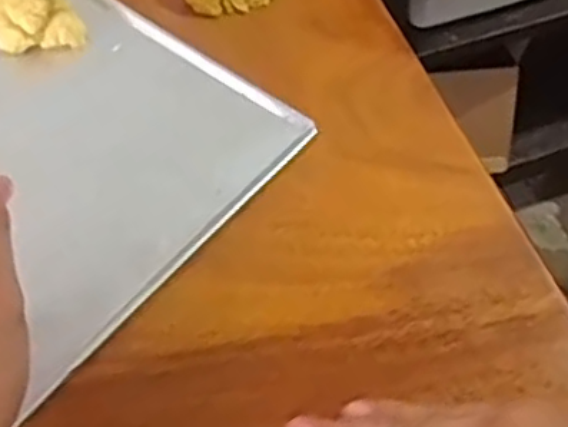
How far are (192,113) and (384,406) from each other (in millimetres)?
211

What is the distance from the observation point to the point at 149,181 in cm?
47.8

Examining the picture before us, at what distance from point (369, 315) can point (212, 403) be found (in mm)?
88

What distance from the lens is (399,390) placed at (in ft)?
1.308

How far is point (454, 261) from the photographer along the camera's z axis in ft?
1.429

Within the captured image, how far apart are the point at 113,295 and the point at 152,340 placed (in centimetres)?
3.6

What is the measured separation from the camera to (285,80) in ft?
1.647

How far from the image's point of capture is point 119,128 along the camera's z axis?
19.52 inches

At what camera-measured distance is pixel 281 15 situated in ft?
1.757

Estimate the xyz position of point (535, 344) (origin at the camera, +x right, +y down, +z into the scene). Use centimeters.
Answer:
(12.3, 6.4, 41.0)

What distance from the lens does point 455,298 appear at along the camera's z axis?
1.387 feet

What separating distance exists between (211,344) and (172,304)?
3.3 cm

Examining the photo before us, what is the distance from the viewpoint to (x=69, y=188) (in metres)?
0.472

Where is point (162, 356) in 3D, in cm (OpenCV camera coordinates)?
(-5.9, 6.9, 41.0)

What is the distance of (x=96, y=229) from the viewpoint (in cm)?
45.9

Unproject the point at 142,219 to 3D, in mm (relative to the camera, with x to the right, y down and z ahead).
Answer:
(-78, 3, 464)

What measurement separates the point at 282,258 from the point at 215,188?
0.064m
